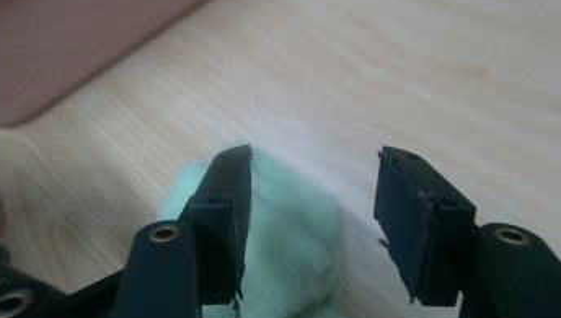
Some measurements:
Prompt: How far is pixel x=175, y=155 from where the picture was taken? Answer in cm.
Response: 19.8

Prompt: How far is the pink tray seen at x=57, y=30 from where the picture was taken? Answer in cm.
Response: 20.9

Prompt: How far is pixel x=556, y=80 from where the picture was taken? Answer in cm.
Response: 19.1

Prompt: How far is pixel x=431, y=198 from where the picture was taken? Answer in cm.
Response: 7.3

